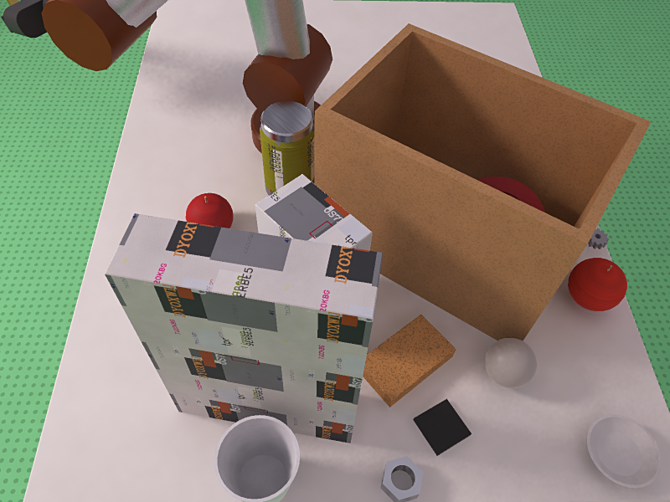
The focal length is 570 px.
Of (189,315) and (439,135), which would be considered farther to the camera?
(439,135)

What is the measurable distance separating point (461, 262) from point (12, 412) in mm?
1153

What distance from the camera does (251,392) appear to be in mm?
545

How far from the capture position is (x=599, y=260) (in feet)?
2.299

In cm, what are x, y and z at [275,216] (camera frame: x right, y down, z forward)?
(-5.9, -3.5, 56.6)

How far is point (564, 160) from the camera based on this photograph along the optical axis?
0.692 metres

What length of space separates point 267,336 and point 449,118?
44.2 cm

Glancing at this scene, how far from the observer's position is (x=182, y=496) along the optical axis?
0.582m

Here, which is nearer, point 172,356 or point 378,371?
point 172,356

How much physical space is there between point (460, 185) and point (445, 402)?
25.2 centimetres

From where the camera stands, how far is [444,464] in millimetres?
609

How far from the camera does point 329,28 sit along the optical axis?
1066mm

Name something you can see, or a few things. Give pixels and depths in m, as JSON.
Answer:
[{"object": "gear", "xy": [598, 239], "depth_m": 0.781}, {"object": "box", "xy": [250, 320], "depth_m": 0.424}, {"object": "nut", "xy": [410, 470], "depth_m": 0.589}]

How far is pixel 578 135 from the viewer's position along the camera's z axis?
0.659m

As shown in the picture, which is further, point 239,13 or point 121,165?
point 239,13

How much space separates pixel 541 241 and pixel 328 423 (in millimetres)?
277

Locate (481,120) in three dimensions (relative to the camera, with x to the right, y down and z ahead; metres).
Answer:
(0.186, -0.165, 0.724)

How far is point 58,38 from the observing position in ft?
2.264
